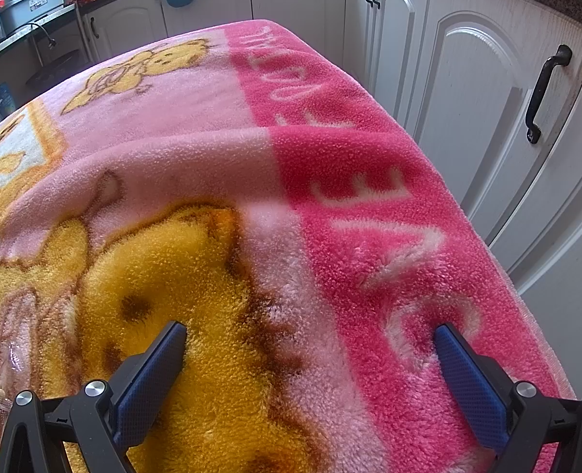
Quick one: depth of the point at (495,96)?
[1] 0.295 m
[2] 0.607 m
1
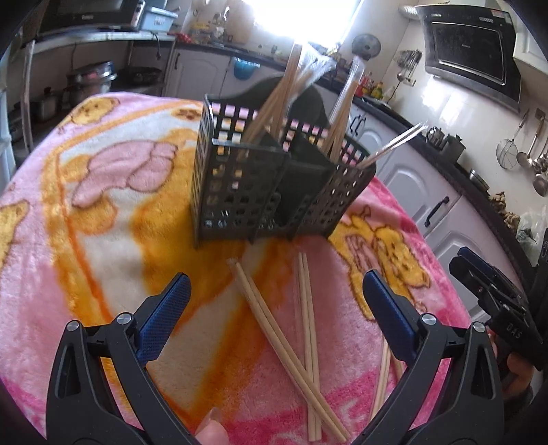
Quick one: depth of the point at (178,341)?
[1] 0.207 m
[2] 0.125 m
2
